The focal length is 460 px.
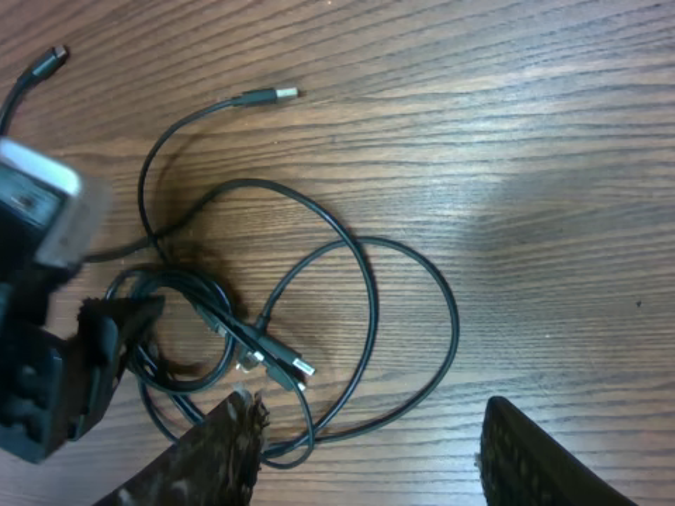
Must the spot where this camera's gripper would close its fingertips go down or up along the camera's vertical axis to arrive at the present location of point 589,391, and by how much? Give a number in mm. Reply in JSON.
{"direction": "down", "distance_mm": 42}

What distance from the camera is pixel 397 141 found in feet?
0.83

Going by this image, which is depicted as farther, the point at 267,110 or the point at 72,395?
the point at 267,110

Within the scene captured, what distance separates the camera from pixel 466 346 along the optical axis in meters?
0.26

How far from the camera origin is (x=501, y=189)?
0.774 ft

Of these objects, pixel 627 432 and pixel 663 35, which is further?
pixel 627 432

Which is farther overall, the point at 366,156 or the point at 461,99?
the point at 366,156

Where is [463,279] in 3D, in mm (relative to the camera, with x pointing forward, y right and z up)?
(252, 71, -15)

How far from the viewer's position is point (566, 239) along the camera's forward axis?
0.750ft

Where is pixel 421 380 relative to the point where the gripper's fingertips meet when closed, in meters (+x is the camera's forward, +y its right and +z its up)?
(0.178, 0.042, -0.043)

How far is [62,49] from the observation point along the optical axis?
1.050 feet

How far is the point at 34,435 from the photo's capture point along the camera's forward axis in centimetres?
21.6

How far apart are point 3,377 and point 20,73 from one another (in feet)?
0.78

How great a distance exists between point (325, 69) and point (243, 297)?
152 millimetres

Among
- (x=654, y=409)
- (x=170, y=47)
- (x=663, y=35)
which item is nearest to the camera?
(x=663, y=35)

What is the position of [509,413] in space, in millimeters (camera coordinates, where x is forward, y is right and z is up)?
(80, 31, -29)

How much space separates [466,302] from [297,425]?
5.69 inches

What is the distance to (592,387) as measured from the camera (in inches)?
9.33

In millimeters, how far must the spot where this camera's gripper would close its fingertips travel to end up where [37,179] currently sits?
172

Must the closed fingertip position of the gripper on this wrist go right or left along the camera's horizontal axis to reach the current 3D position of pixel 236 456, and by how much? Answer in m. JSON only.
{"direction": "left", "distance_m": 0.025}

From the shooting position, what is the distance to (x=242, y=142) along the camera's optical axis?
287mm

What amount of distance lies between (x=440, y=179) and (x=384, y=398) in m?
0.14

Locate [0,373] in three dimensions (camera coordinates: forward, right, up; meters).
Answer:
(0.206, -0.142, -0.051)

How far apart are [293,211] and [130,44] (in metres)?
0.15

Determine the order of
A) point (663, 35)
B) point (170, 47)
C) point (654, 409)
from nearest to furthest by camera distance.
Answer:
1. point (663, 35)
2. point (654, 409)
3. point (170, 47)

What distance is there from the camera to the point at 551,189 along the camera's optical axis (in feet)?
0.74

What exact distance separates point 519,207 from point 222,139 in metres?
0.18
